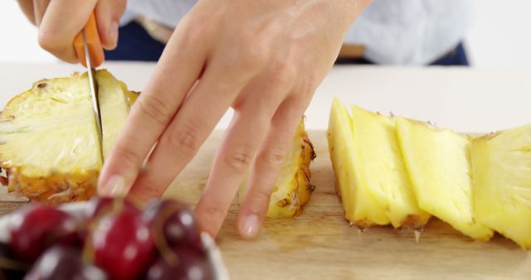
- distance from camera to the metal blade at (94, 95) (centimetres)?
- Approx. 55.4 centimetres
- What depth would a depth sensor at the camera report for the cherry at (41, 230) (centimetres)?
- Approx. 33.6 centimetres
- 80 centimetres: is the cut pineapple piece at (350, 171) farther than that from the camera?
- No
- Depth-wise, pixel (442, 106) or the knife: which comes first?
- The knife
- how far away is pixel (502, 91) from the camera in this shot
Use centimetres.
- Approx. 69.5 centimetres
- In this picture, how far from the camera is pixel (210, 220) (centimetres)?
- Approx. 48.9 centimetres
